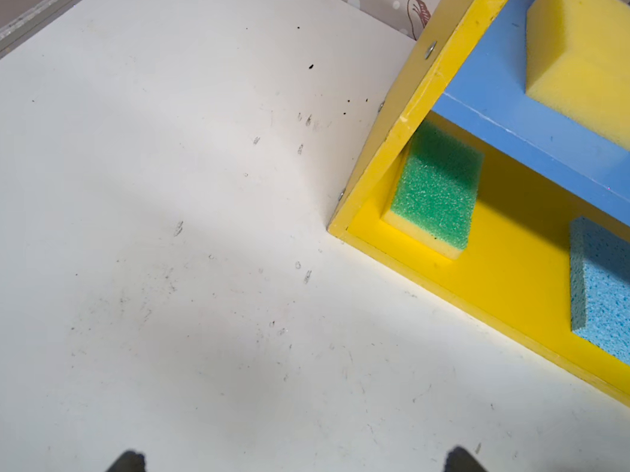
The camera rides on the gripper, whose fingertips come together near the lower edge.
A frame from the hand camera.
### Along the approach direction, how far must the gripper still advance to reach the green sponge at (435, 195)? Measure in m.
Close to 0.249 m.

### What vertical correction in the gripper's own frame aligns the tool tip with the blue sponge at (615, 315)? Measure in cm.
Shift 11.7 cm down.

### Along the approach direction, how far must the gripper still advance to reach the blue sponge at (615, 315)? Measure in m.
Close to 0.208 m.

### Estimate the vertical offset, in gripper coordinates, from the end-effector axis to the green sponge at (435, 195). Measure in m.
Shift 0.034 m down.

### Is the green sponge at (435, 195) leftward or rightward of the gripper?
Right!

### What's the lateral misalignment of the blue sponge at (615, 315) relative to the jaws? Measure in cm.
26.7 cm right or so.

